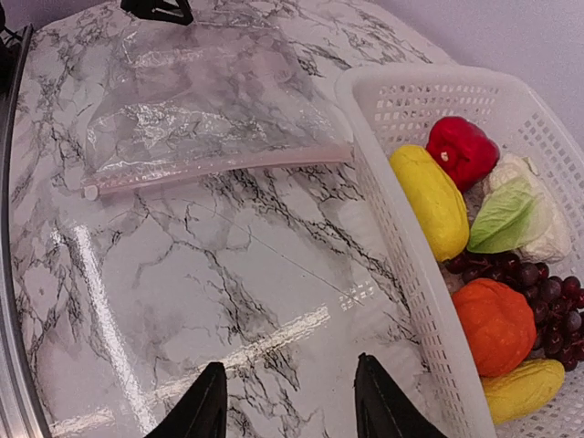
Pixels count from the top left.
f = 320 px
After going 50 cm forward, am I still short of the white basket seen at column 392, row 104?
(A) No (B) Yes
A

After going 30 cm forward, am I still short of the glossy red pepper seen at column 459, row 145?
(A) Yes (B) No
B

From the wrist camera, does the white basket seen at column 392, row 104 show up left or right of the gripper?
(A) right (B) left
A

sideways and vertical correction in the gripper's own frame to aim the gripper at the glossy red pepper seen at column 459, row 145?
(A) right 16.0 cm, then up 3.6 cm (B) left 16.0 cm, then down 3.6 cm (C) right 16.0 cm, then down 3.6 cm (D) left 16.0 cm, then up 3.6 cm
A

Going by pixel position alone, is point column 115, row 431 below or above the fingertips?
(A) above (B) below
B

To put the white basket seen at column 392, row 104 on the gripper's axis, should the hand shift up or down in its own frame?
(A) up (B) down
A

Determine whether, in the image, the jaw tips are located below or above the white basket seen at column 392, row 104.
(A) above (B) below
B

